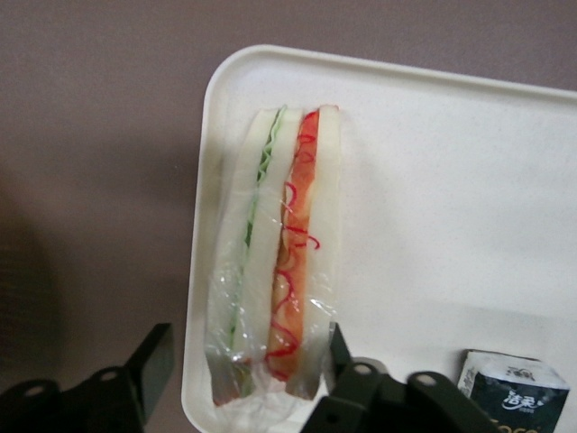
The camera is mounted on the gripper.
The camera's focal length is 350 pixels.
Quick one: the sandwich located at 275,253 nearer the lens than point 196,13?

Yes.

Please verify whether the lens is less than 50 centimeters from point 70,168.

Yes.

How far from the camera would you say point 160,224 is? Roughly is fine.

23 centimeters.

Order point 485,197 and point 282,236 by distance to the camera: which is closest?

Point 282,236.

